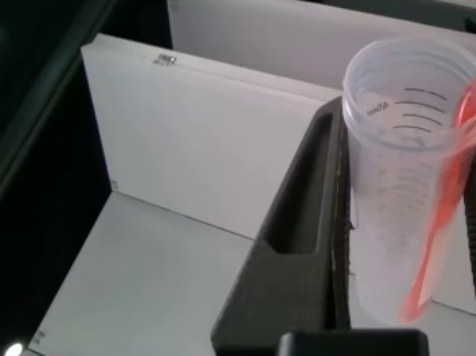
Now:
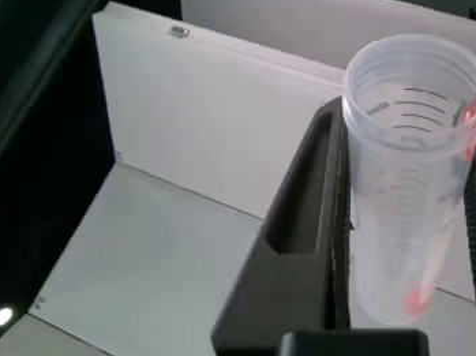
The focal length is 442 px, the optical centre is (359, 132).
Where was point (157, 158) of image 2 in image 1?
[153, 187]
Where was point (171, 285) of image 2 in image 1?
[170, 316]
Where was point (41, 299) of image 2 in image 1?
[41, 333]
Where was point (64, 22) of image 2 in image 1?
[63, 57]
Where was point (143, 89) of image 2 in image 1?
[135, 118]
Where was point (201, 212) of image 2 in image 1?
[199, 239]
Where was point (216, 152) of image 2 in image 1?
[210, 178]
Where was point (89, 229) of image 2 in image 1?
[87, 263]
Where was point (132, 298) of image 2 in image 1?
[132, 331]
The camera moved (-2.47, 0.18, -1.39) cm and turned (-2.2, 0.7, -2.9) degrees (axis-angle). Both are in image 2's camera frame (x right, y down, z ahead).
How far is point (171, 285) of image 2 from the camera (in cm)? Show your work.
Match in image 1: (170, 316)
Lens distortion: small
Corrected for the turn = (170, 316) rotated by (2.2, -0.7, 2.9) degrees = (158, 288)
Disparity in x = 158 - 171 = -13 px
Pixels from centre = 158 - 359 = -201 px
Depth = (focal length * move right - pixels from centre * move ahead) / disparity = (442 * (-2.47) - (-201) * (-1.39)) / (-13) = (-1091.74 - 279.39) / (-13) = -1371.13 / (-13) = 105.5 cm
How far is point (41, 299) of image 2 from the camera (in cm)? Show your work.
Match in image 1: (41, 333)
Lens distortion: too large to triangulate
Estimated depth ~ 110.0 cm
